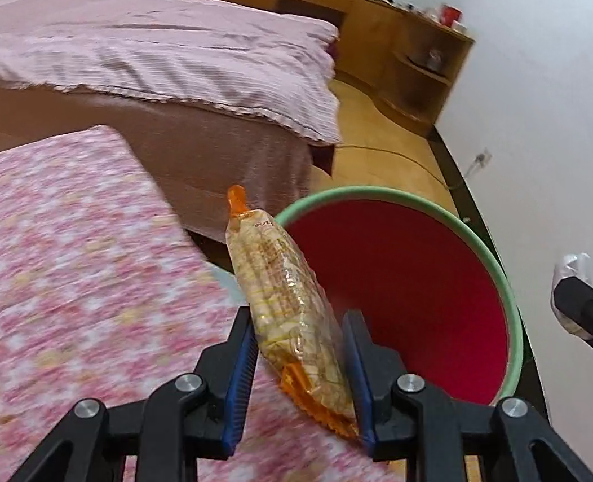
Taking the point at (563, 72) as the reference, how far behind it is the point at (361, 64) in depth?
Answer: Approximately 64.4in.
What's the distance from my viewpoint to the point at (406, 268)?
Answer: Approximately 14.6in.
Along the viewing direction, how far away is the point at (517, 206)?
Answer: Approximately 46.3in.
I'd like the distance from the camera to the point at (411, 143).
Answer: Approximately 84.0in.
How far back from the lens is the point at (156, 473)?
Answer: Approximately 2.0in.
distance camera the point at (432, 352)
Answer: Approximately 14.4in.
